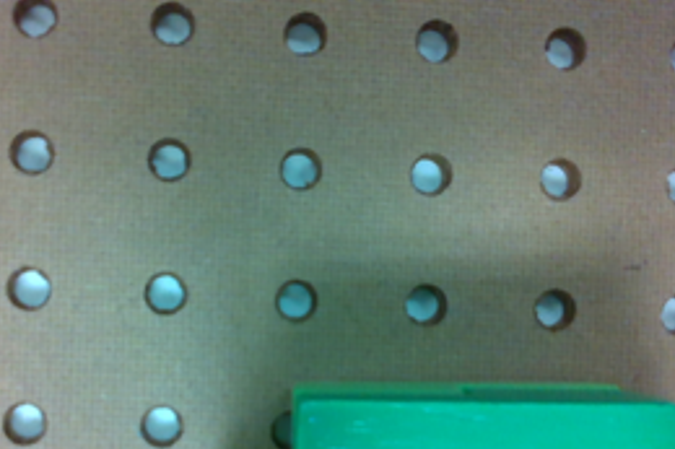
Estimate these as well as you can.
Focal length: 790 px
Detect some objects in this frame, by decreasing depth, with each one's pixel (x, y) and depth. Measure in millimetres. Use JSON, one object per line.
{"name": "white plastic part", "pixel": [559, 53], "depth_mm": 159}
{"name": "white plastic part", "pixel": [427, 175], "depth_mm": 158}
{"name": "white plastic part", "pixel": [434, 48], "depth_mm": 157}
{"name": "white plastic part", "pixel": [297, 302], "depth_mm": 156}
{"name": "white plastic part", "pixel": [302, 37], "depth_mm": 156}
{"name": "white plastic part", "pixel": [299, 169], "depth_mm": 155}
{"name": "white plastic part", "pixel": [175, 29], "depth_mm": 154}
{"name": "white plastic part", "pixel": [164, 291], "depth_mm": 154}
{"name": "white plastic part", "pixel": [162, 424], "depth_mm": 153}
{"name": "white plastic part", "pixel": [37, 22], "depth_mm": 152}
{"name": "white plastic part", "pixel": [32, 289], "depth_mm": 152}
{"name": "white plastic part", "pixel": [24, 424], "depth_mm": 152}
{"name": "white plastic part", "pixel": [35, 154], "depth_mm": 152}

